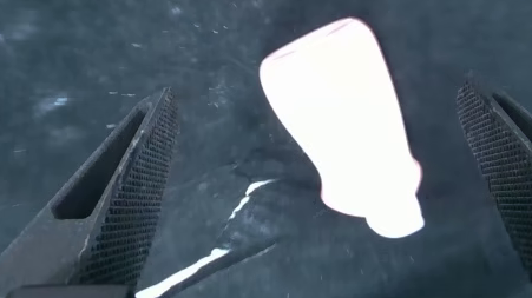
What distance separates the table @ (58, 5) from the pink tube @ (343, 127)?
Just about 0.135 m.
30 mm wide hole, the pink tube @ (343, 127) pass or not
no
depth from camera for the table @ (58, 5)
0.162 m or so.
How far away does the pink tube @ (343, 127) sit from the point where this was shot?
About 0.172 m from the camera.
